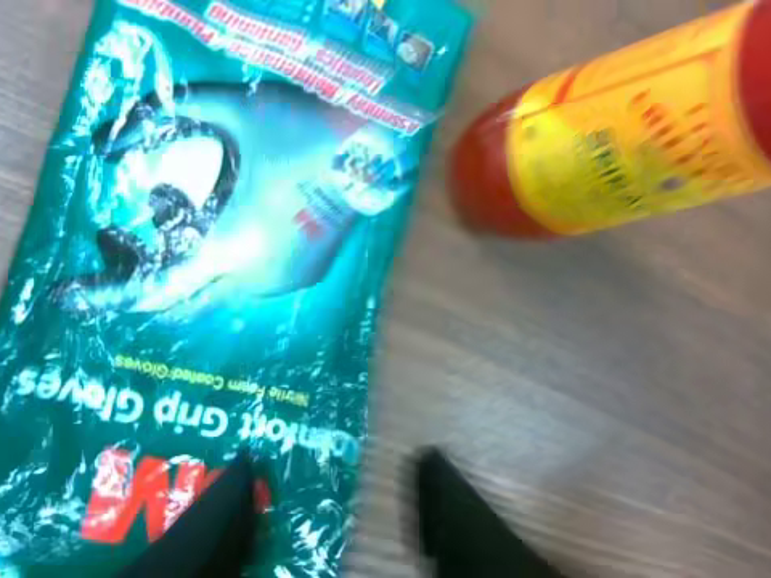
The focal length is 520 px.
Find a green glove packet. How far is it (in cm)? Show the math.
Pixel: (199, 275)
Opposite edges: (17, 250), (375, 335)
Apparent size = sqrt((375 - 17)^2 + (335 - 250)^2) = 368 px
Physical size ≈ 12.6 cm
Depth = focal length * physical size / apparent size = 520 * 12.6 / 368 = 17.8 cm
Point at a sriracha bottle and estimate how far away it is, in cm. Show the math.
Pixel: (633, 114)
Opposite edges: (637, 43), (679, 209)
Apparent size = sqrt((679 - 637)^2 + (209 - 43)^2) = 171 px
Physical size ≈ 5.0 cm
Depth = focal length * physical size / apparent size = 520 * 5.0 / 171 = 15.2 cm
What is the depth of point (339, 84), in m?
0.196
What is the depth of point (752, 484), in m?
0.303
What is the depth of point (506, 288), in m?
0.243
